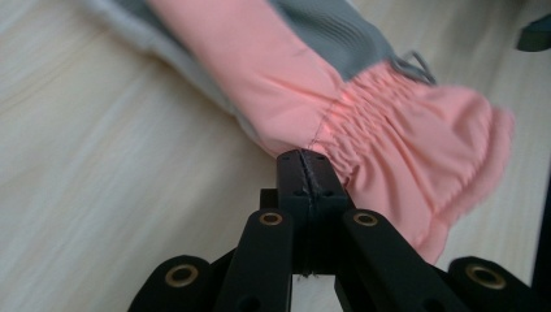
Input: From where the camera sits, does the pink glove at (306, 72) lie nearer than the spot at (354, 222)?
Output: no
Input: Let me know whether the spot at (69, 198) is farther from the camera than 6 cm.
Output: yes
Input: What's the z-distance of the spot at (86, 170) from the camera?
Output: Estimated at 12.1 cm.
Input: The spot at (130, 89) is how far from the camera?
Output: Roughly 13.4 cm from the viewpoint.
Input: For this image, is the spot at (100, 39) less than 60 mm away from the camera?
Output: no
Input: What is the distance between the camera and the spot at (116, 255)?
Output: 11.5 cm.
